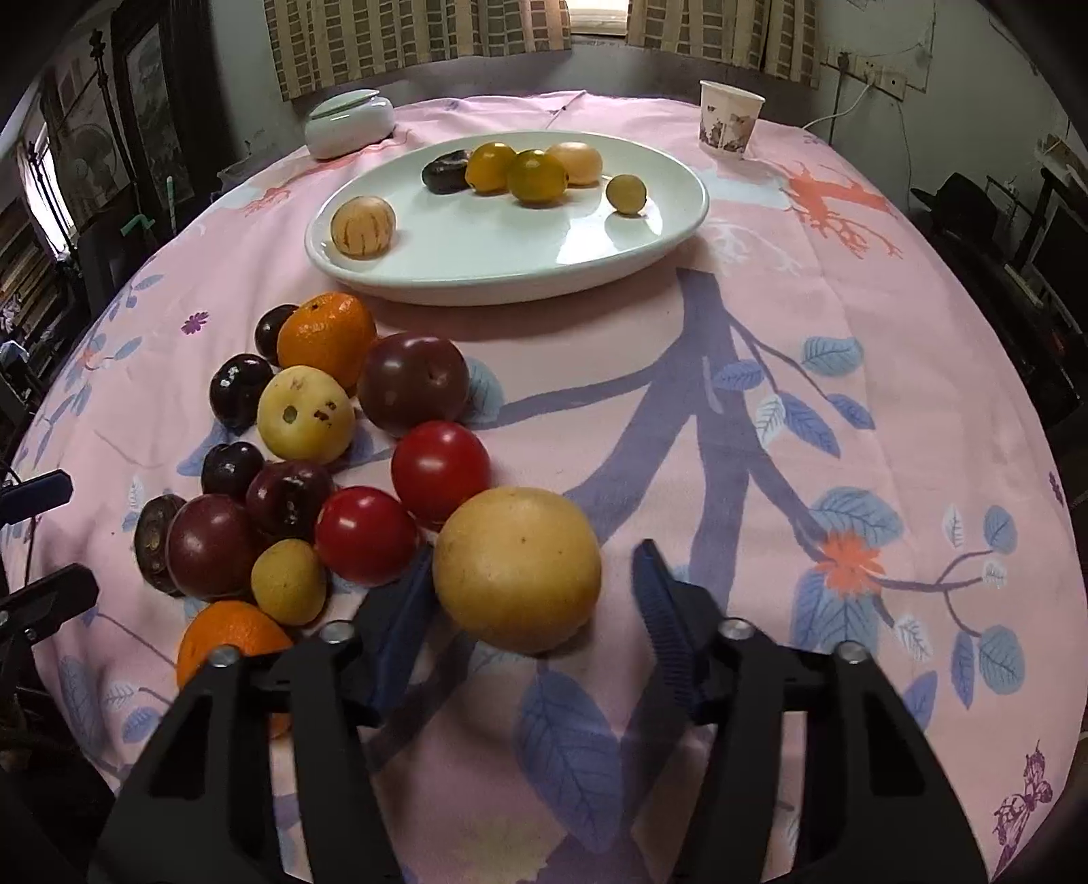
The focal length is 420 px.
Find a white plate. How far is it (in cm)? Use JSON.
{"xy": [462, 249], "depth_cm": 22.4}
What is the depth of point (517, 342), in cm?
18.3
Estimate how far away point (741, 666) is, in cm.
6.2
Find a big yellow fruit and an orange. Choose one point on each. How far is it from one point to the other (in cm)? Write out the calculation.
Big yellow fruit: pixel (515, 553), depth ~ 9.7 cm
Orange: pixel (330, 332), depth ~ 15.1 cm
Offset in the image plane ~ 10.6 cm
Depth offset = 15.1 - 9.7 = 5.4 cm
Total distance = sqrt(offset in the image plane**2 + depth offset**2) = sqrt(10.6**2 + 5.4**2) = 11.9 cm
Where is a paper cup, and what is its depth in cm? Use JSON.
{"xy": [731, 111], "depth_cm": 29.2}
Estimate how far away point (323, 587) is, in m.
0.112
